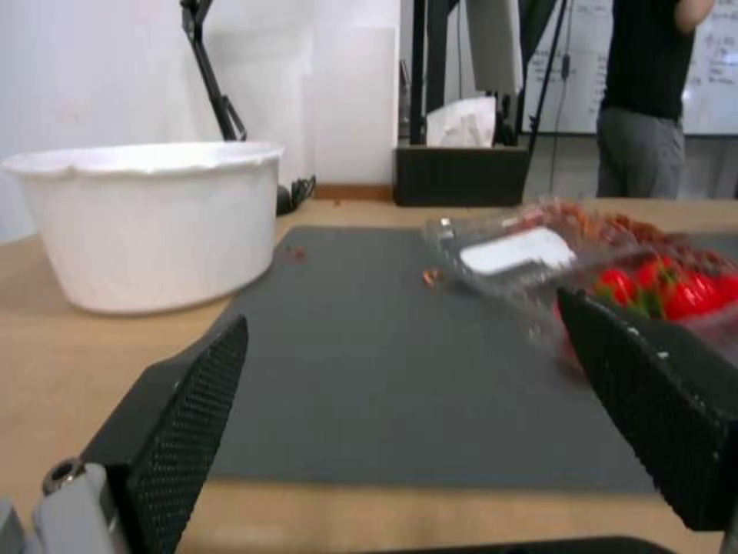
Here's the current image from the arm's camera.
Say the depth of the spot at (x=387, y=151). (Unit: m) Digits only. 0.611
What's the distance from my viewpoint to the spot at (x=302, y=195)? (Unit: m) Digits only. 0.619
Between the spot at (x=224, y=77) and the spot at (x=699, y=411), what's closest to the camera? spot at (x=699, y=411)
